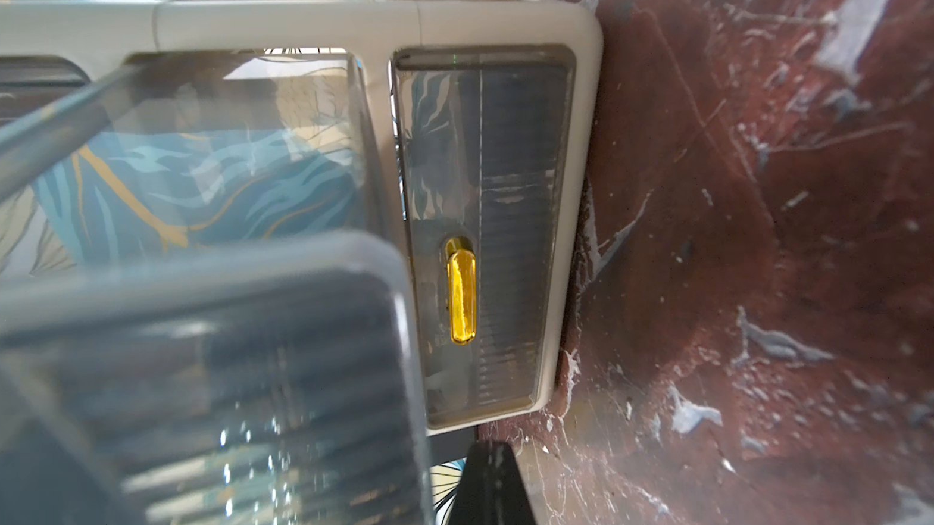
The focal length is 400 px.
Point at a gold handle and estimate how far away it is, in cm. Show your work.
Pixel: (462, 262)
Edges: (459, 238), (464, 344)
Apparent size = √((464 - 459)² + (344 - 238)²) = 106 px
True size ≈ 4.9 cm
Depth = focal length · true size / apparent size = 400 · 4.9 / 106 = 18.5 cm
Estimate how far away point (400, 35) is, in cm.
13.1
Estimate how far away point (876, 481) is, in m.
0.076
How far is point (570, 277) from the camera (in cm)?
21.1
